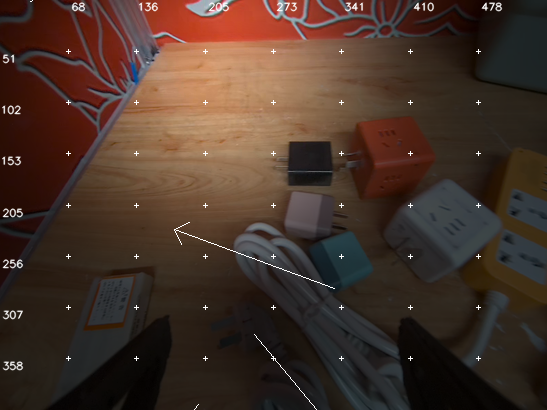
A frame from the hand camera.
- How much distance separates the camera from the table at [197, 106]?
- 14.5 in
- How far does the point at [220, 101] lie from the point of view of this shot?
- 14.6 in
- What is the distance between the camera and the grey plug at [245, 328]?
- 6.9 in
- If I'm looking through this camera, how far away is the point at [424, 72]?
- 14.4 in
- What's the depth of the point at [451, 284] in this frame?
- 8.1 in
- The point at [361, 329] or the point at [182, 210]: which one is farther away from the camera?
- the point at [182, 210]
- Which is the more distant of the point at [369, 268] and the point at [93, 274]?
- the point at [93, 274]
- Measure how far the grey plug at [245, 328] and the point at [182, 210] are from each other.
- 5.9 in
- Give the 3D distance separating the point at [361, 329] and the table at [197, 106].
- 14.2 in
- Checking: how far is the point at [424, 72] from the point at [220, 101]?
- 13.3 in
